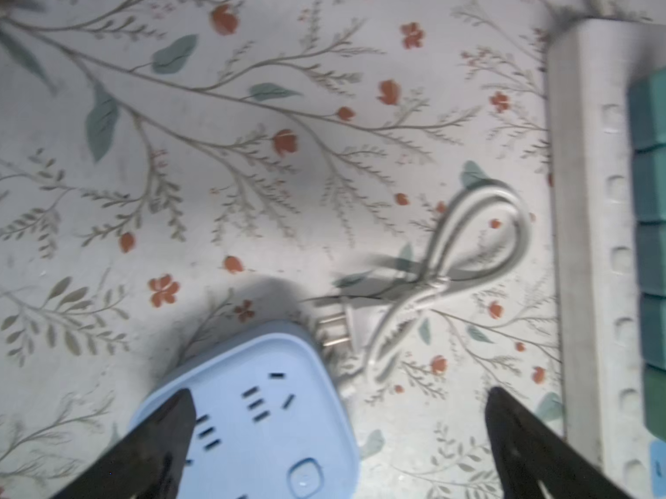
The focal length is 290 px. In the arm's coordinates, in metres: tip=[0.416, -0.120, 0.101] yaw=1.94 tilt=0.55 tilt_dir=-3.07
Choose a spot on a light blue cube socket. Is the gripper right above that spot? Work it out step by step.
Light blue cube socket: at (250, 410)
Where the gripper would land: (315, 348)
Offset right in the picture ≈ -0.032 m
Offset up in the picture ≈ -0.028 m
Picture right, in the arm's axes = (cos(yaw), sin(yaw)) = (cos(1.94), sin(1.94)) = (-0.361, 0.933)
Picture up, in the arm's axes = (-sin(yaw), cos(yaw)) = (-0.933, -0.361)
Move = offset right × picture right + offset up × picture up = -0.032 × (-0.361, 0.933) + (-0.028) × (-0.933, -0.361) = (0.038, -0.020) m
New position = tip + move = (0.416, -0.120) + (0.038, -0.020) = (0.454, -0.140) m
Distance to move = √(0.038² + (-0.020)²) = 0.043 m
Lined up (within 0.02 m)? 0.043 ≥ 0.02, so no
